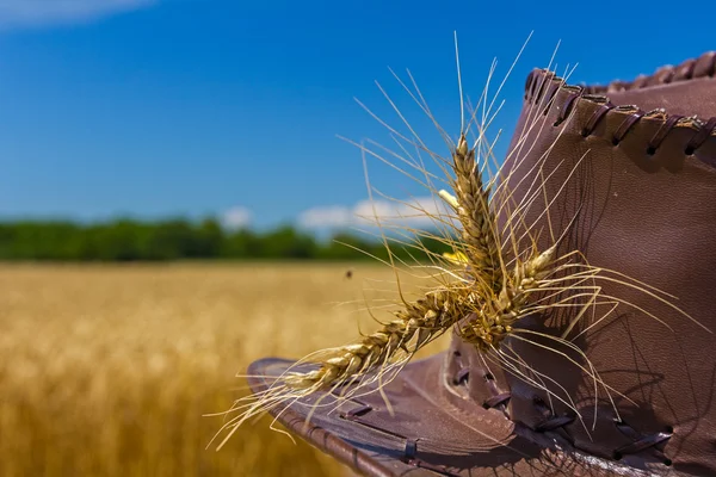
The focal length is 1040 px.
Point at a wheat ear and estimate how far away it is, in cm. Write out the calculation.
Pixel: (389, 340)
Opposite edges: (294, 388), (470, 295)
Size in pixels = √((470 - 294)² + (388 - 295)²) = 199 px
Real size ≈ 7.3 cm
Distance from the camera = focal length · real size / size in pixels = 1040 · 7.3 / 199 = 38.2 cm
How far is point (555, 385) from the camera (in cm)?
38.7
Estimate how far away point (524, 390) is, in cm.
39.3
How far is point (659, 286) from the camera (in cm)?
36.9
